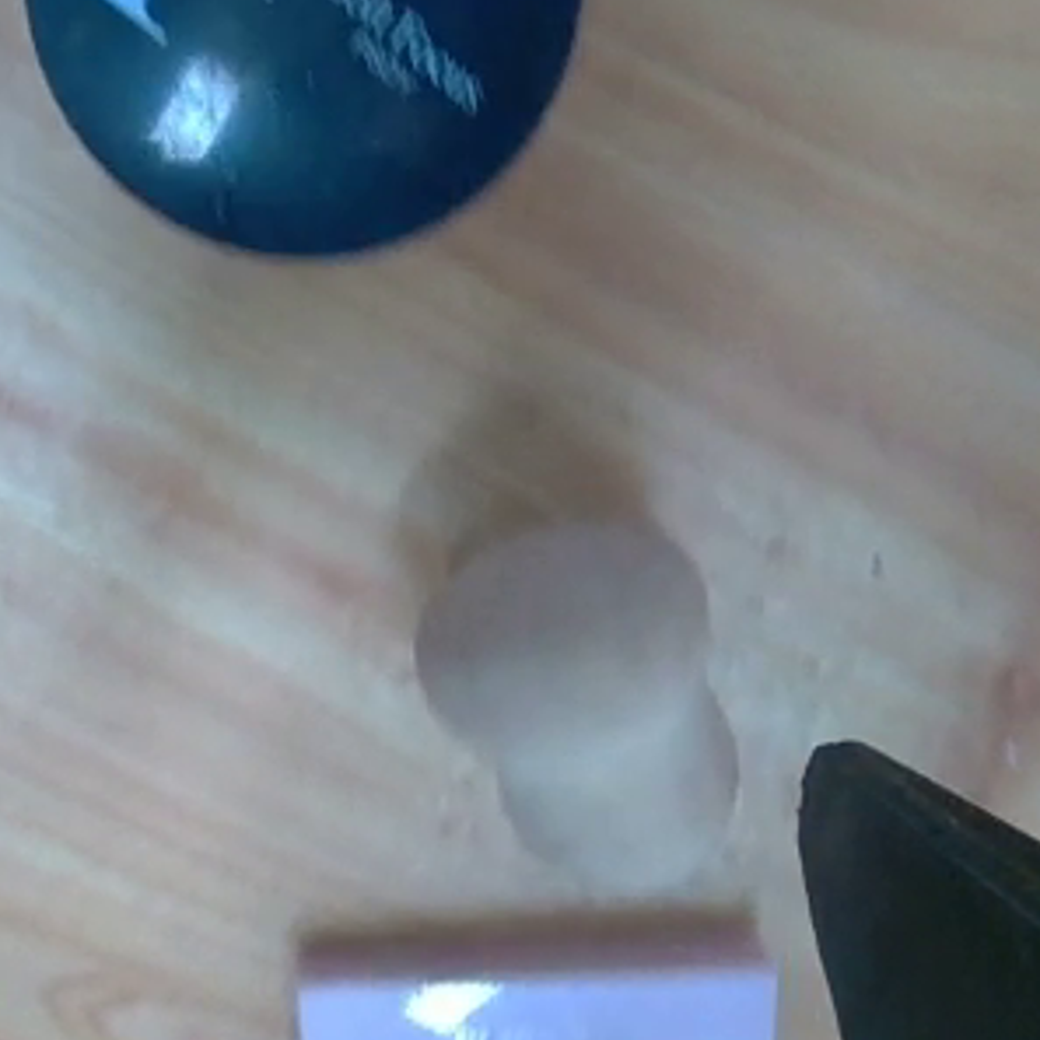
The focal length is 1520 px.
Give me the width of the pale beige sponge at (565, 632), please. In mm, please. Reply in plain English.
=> The real-world width of the pale beige sponge at (565, 632) is close to 32 mm.
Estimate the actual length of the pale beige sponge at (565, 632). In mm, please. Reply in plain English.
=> The span of the pale beige sponge at (565, 632) along its longest direction is 50 mm.
